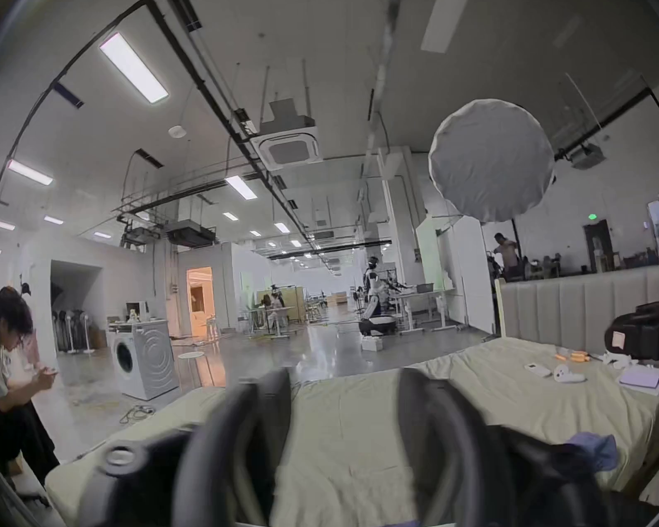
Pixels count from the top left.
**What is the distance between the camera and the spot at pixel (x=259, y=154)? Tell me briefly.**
Maybe 3.45 m.

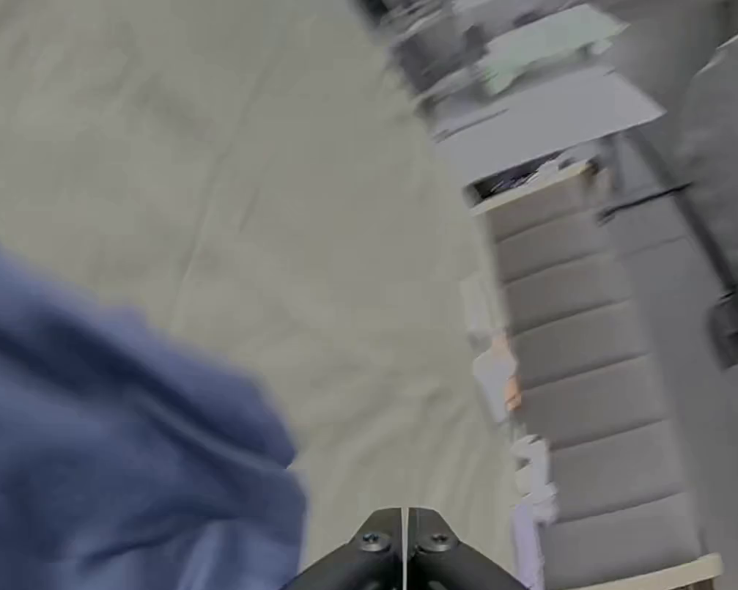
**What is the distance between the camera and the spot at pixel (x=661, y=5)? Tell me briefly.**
Maybe 4.17 m.

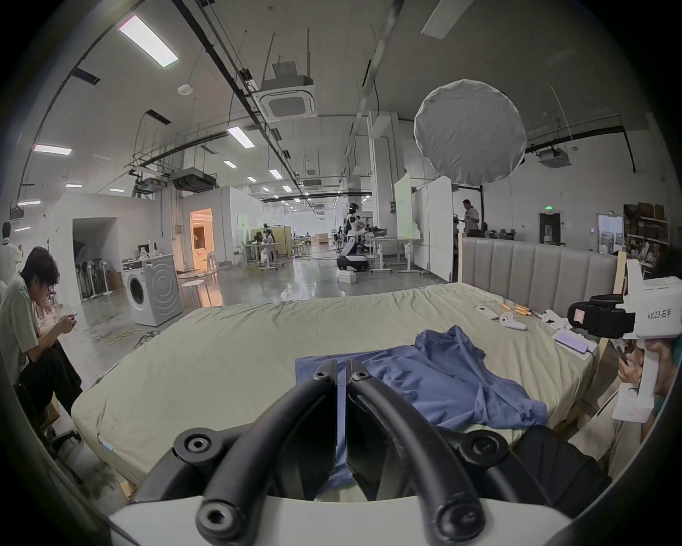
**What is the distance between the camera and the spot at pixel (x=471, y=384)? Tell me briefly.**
Maybe 0.42 m.

